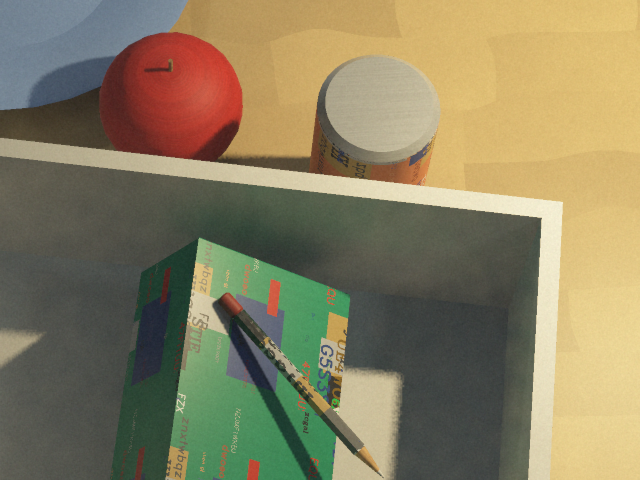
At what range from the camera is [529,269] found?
3.411 feet

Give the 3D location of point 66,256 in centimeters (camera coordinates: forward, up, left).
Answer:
(111.2, -0.9, 14.5)

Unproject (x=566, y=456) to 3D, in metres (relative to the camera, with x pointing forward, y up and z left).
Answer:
(1.083, -0.121, -0.137)

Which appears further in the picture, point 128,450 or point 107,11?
point 107,11

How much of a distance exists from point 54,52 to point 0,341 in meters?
0.19

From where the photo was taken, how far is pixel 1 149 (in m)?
1.01

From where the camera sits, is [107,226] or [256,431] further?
[107,226]

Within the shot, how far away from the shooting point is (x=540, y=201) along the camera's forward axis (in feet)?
3.33

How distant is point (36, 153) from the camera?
101.1 cm

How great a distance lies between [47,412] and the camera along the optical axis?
1073mm

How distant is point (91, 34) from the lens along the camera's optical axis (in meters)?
1.17

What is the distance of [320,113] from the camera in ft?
3.39

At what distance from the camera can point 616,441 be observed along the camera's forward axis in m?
1.09

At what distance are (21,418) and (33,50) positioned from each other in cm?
23.4

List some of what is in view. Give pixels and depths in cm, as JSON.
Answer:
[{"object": "can", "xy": [375, 121], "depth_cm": 102.9}]

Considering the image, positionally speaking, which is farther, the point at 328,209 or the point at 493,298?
the point at 493,298

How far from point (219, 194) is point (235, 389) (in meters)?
0.10

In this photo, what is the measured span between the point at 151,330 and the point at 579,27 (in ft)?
1.18
